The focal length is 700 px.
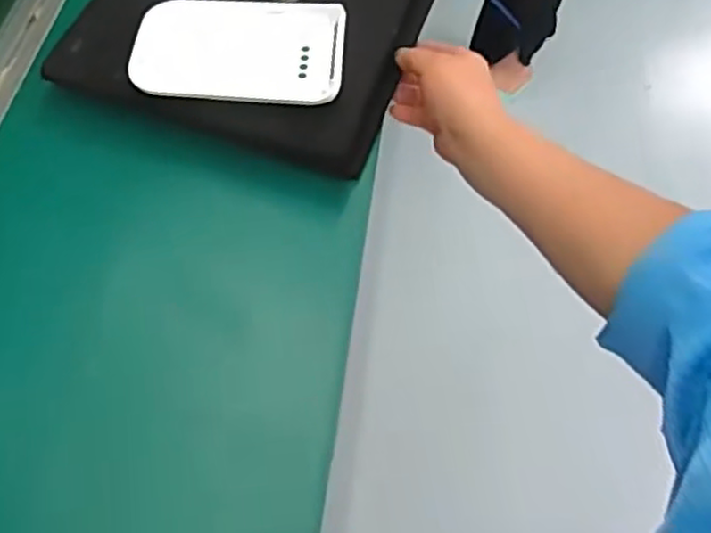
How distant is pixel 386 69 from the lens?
529mm

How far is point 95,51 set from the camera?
510 mm

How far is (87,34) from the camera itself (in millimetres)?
512

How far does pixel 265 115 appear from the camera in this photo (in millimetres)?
502

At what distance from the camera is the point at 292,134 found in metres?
0.501

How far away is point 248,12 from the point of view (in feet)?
1.701

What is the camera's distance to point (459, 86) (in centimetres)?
48.3

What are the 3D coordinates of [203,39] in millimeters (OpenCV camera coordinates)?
(-117, -174, 503)

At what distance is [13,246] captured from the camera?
46.2 cm

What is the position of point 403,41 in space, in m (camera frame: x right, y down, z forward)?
(0.036, -0.186, 0.565)

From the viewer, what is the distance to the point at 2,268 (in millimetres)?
455

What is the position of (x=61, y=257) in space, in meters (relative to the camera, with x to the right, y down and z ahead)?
(-0.212, -0.007, 0.474)
